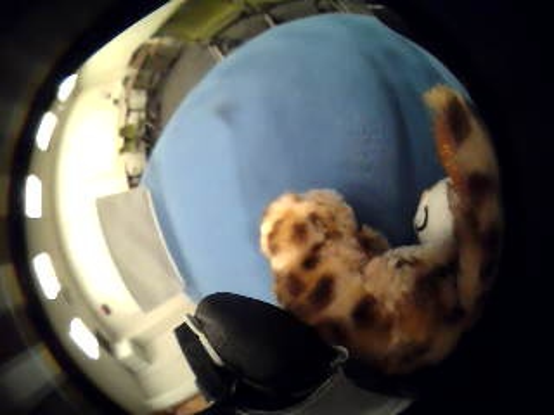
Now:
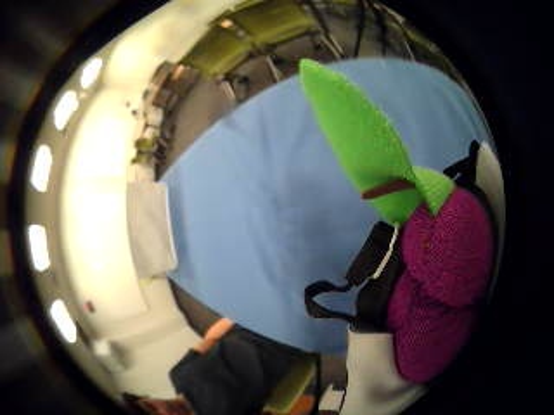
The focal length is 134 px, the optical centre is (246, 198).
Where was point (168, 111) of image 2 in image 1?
[152, 90]
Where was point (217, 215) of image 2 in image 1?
[248, 282]
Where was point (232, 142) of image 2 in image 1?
[283, 147]
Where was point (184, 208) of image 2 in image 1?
[183, 240]
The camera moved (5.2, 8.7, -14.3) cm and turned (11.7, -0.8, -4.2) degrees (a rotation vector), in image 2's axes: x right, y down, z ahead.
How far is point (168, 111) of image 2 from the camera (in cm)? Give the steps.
Same point in image 1: (152, 90)
Lens distortion: too large to triangulate
Estimated depth ≈ 250.7 cm
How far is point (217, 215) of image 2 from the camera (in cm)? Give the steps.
Same point in image 1: (248, 282)
Lens distortion: too large to triangulate
Estimated depth ≈ 25.4 cm
